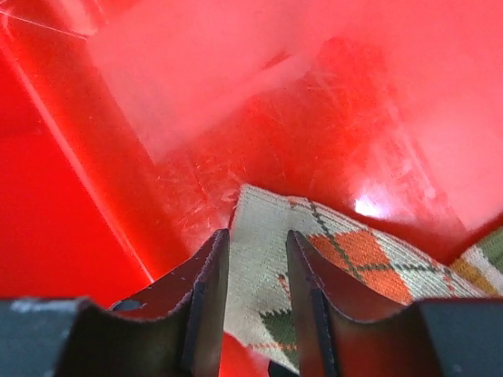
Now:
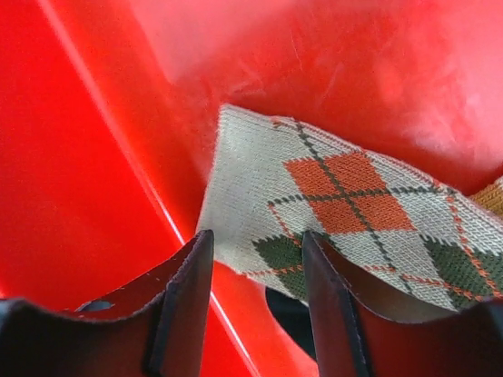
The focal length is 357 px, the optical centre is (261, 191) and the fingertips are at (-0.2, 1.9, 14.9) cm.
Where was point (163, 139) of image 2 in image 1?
[165, 241]
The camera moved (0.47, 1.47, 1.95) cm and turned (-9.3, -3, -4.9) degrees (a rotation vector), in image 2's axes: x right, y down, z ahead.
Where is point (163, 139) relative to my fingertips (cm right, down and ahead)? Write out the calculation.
Match in image 1: (165, 241)
Lens distortion: small
With the camera's turn undone = (165, 241) rotated by (9.3, 3, 4.9) degrees = (184, 175)
Shift in y = 175 - 139 = 36 px
Pixels from centre = 175 - 191 = -16 px
Depth = (focal length * move down - pixels from centre * move ahead) / shift = (357 * 1.47 - (-16) * 1.95) / 36 = (524.79 - (-31.2)) / 36 = 555.99 / 36 = 15.4 cm
Right of the camera = (x - centre x) * depth / focal length = (163 - 261) * 15.4 / 357 = -4.2 cm
Down from the camera = (y - centre y) * depth / focal length = (139 - 191) * 15.4 / 357 = -2.2 cm
From the fingertips = (right, down, depth) - fingertips = (-4.2, -2.2, 15.4) - (-0.2, 1.9, 14.9) = (-4.0, -4.1, 0.5) cm
Is that point where the fingertips would close? no
